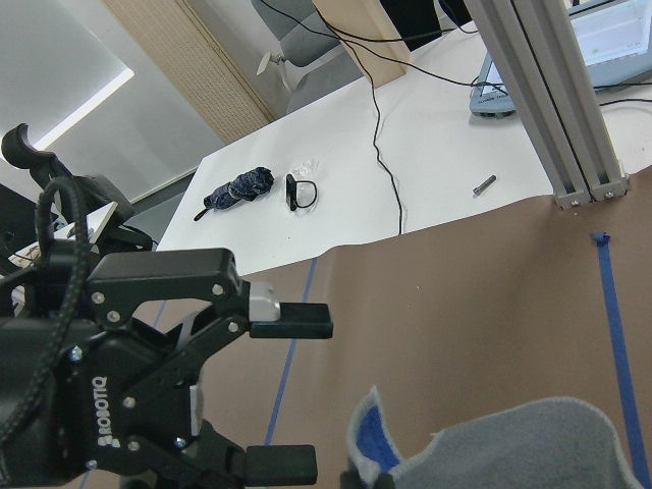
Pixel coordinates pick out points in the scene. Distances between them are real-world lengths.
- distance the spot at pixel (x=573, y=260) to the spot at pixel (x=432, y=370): 0.186 m
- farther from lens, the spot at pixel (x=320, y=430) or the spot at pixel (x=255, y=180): The spot at pixel (x=255, y=180)
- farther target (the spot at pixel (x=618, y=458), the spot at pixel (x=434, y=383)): The spot at pixel (x=434, y=383)
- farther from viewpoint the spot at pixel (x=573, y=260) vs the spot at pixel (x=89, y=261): The spot at pixel (x=573, y=260)
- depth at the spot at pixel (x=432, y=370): 0.510 m
